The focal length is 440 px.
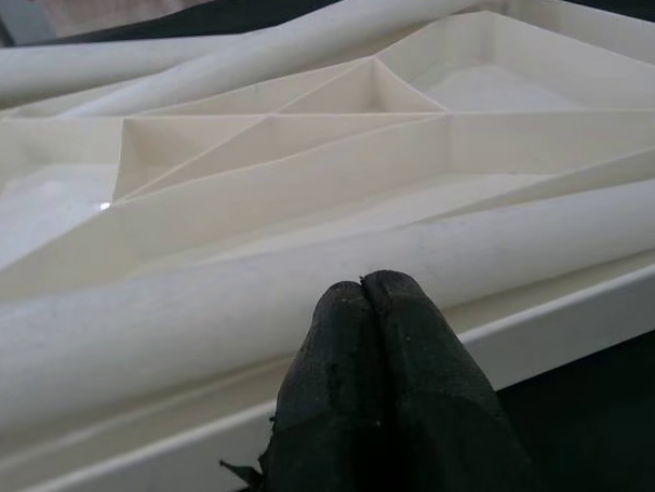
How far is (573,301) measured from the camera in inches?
4.42

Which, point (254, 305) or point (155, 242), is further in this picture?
point (155, 242)

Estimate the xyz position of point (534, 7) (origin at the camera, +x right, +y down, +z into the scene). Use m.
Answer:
(0.146, -0.169, 0.310)

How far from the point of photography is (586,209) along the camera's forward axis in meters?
0.13

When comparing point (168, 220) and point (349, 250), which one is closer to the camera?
point (349, 250)

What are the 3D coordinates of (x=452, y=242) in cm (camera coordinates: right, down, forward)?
(3.4, -0.1, 12.2)

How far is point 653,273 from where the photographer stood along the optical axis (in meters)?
0.12

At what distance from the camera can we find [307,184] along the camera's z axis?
187 millimetres

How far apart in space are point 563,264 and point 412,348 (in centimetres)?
8.3

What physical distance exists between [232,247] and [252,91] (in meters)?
0.12

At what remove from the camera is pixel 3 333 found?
10.8 centimetres

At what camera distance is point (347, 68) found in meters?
0.25

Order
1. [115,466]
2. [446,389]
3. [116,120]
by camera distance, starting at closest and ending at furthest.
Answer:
[446,389], [115,466], [116,120]

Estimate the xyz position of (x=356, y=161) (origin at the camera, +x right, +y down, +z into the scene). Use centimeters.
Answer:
(1.2, -3.6, 19.0)

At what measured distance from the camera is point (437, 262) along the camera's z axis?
12.0cm

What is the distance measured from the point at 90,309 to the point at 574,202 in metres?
0.14

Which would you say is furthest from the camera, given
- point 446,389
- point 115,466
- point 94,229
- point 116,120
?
point 116,120

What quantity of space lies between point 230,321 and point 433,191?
11.5 centimetres

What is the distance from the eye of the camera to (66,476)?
0.10 m

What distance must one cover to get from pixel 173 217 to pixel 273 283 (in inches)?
3.02

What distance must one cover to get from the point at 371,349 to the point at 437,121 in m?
0.15

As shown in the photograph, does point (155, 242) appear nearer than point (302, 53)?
Yes

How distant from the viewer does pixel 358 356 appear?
0.218ft
